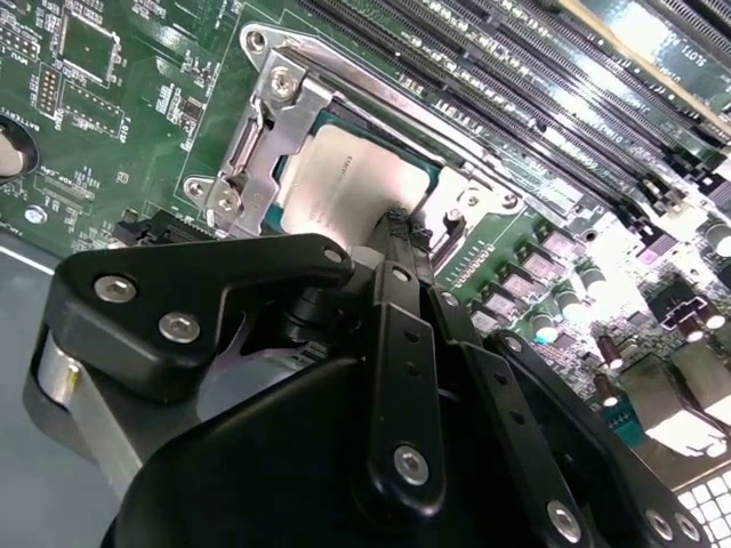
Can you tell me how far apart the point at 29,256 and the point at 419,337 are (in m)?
0.172

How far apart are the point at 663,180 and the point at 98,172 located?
189 mm

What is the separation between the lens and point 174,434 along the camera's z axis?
6.7cm

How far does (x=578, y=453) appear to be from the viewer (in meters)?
0.094

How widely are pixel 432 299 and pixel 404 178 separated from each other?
0.043 meters

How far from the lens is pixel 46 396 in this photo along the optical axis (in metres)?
0.077

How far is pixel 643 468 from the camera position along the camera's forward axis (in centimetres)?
8.9

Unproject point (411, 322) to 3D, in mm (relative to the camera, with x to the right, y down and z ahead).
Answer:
(10, 11, 95)

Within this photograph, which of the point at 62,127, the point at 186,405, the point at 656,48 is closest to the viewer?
the point at 186,405

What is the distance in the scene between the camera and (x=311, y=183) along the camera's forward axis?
14.8 centimetres

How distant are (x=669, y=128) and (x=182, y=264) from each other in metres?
0.138

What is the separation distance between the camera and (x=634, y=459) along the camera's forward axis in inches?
3.57

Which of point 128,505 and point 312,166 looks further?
point 312,166

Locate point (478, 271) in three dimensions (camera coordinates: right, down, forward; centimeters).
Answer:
(4.2, 0.0, 16.9)

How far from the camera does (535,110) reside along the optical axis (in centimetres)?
13.2

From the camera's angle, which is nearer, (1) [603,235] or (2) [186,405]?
(2) [186,405]

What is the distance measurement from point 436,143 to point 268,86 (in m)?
0.054

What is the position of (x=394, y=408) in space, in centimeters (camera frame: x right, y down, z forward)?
(0.5, 2.1, 7.1)

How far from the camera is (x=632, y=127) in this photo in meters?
0.132

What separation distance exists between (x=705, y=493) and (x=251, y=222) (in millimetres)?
191

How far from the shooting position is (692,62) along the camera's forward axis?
0.400ft

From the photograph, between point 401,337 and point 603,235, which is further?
point 603,235

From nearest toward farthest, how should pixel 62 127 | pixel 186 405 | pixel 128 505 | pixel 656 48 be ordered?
pixel 128 505 → pixel 186 405 → pixel 656 48 → pixel 62 127
